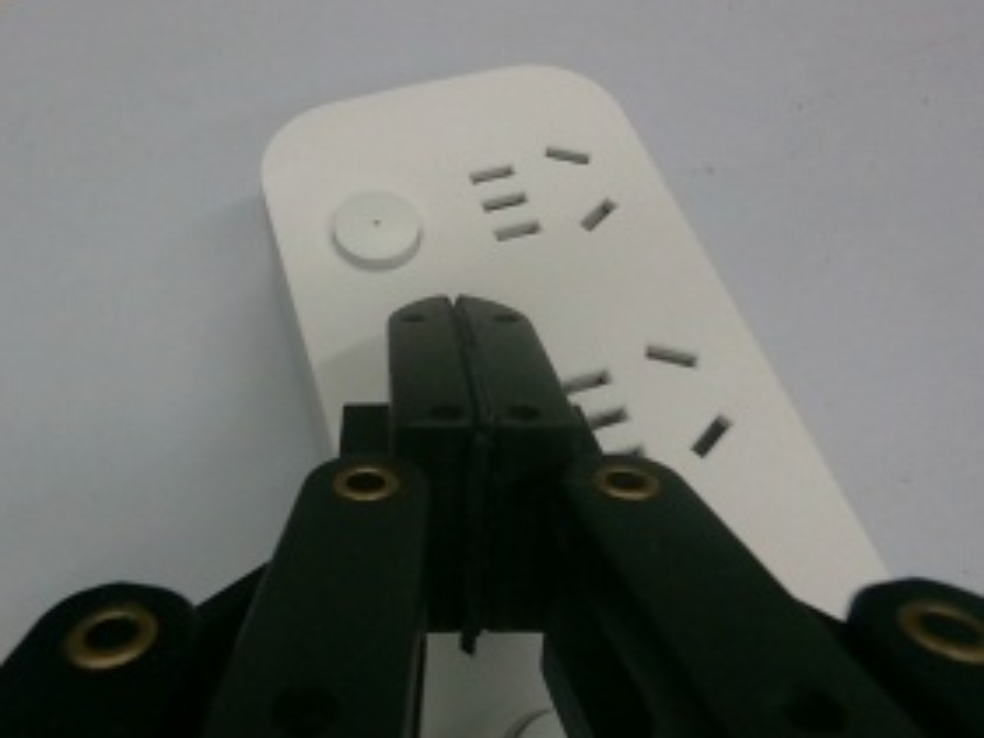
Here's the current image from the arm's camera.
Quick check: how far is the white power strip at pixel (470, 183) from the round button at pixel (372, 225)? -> 2.0 cm
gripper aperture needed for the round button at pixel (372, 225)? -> 1.4 cm
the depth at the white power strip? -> 13.0 cm
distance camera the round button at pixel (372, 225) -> 12.4 cm
